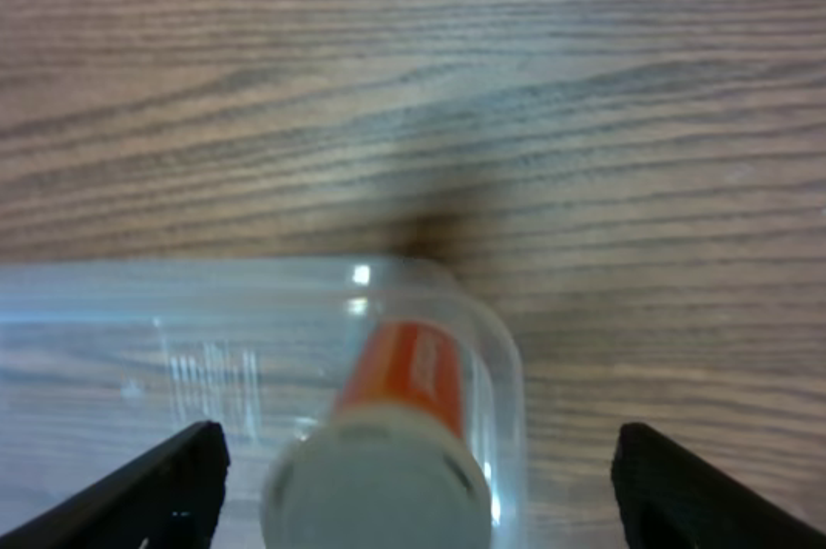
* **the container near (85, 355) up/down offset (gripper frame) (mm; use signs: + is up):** -58
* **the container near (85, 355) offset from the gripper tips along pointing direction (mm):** 116
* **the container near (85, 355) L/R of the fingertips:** left
